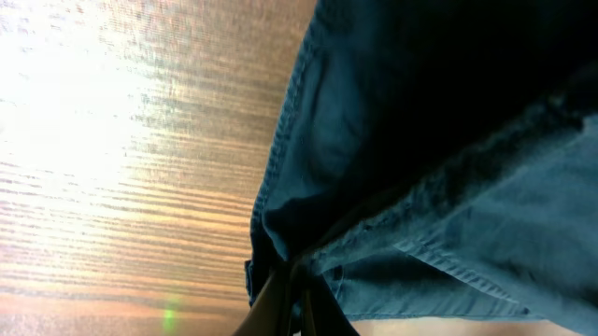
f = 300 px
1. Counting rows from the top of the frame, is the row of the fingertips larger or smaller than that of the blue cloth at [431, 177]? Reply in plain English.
The row number is larger for the fingertips.
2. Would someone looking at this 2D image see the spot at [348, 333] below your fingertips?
Yes.
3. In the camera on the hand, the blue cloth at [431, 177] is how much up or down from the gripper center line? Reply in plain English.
Shift 1.5 centimetres up to line up.
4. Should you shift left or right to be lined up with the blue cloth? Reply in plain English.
Right, as far as I can tell.
